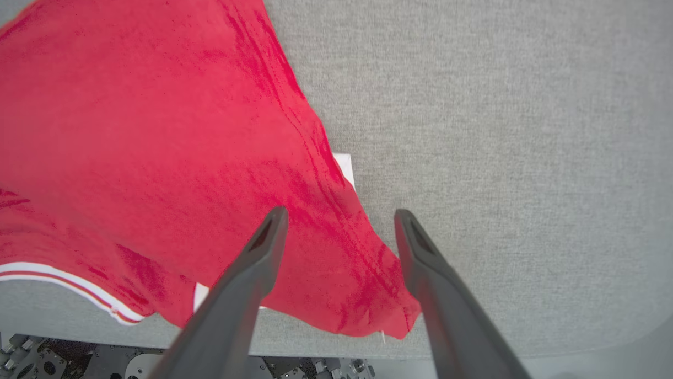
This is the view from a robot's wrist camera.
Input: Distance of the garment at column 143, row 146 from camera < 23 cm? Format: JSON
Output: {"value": true}
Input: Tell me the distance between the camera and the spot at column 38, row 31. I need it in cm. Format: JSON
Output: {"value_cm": 15.4}
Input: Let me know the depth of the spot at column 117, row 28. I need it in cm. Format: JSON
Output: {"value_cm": 15.3}
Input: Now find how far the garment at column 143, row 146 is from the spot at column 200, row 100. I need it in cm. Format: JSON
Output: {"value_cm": 4.4}
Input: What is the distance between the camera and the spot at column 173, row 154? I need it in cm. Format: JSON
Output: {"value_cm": 15.8}
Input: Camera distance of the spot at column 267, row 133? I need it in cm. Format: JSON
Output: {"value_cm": 15.9}
